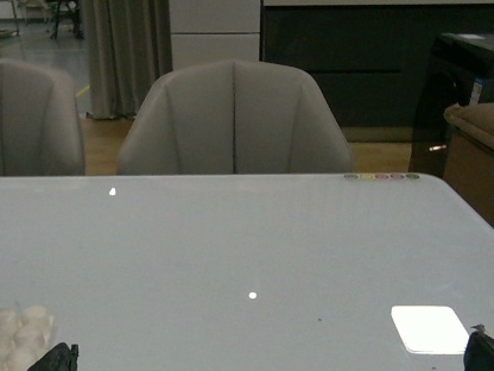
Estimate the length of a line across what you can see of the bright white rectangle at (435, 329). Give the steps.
Physical size ≈ 7.4 cm
Edge pixels: (398, 329), (466, 329)
Size in pixels = 466 − 398 = 68 px
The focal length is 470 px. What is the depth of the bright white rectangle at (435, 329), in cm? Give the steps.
Depth = focal length × physical size / size in pixels = 470 × 7.4 / 68 = 51.1 cm
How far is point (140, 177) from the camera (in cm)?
89.0
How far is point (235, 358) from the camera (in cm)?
47.2
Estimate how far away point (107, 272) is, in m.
0.609
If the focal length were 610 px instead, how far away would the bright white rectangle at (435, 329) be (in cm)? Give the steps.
Depth = focal length × physical size / size in pixels = 610 × 7.4 / 68 = 66.4 cm
